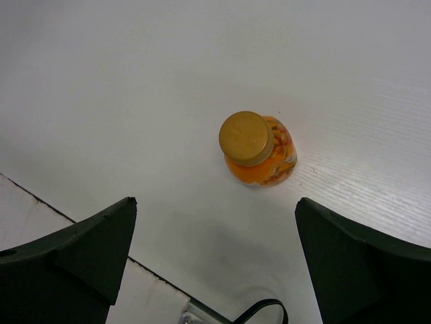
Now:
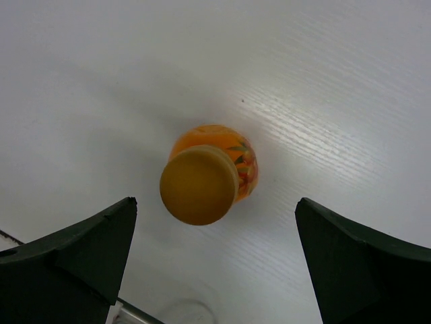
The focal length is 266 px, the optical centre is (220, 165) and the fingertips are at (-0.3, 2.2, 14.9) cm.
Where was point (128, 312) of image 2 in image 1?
[196, 307]
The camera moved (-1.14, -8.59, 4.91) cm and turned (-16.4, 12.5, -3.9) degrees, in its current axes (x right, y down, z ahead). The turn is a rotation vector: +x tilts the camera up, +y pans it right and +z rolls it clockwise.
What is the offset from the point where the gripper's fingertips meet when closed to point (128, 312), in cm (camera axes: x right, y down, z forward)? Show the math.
Match in image 1: (196, 307)
Lens distortion: small
With the camera's turn undone = (196, 307) rotated by (16.4, -12.5, 3.9) degrees = (134, 220)
Shift in y = 220 - 312 = -92 px
Pixels from centre = 220 - 165 = 55 px
Depth = (focal length × move down - pixels from centre × move ahead) / shift = (266 × (-8.59) - 55 × 4.91) / (-92) = (-2284.94 - 270.05) / (-92) = -2554.99 / (-92) = 27.8 cm
Right of the camera ≈ -9.7 cm
Down from the camera ≈ 15.6 cm
From the fingertips = (right, down, depth) - fingertips = (-9.7, 15.6, 27.8) - (-0.3, 2.2, 14.9) = (-9.4, 13.4, 12.9) cm
If I closed now, would that point be between the fingertips? no
